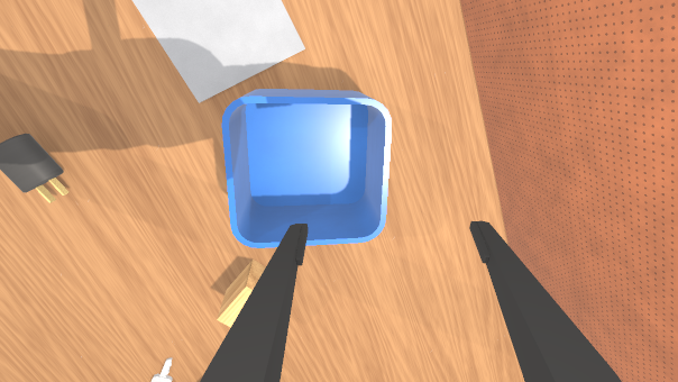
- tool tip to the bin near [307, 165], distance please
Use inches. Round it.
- approx. 7 inches
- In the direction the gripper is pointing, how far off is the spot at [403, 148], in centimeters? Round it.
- approx. 18 centimeters
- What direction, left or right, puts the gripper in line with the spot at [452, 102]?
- right
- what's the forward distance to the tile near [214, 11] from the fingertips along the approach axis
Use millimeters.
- approx. 189 millimeters
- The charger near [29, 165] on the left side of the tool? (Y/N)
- Y
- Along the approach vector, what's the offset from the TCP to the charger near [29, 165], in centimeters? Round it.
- approx. 11 centimeters
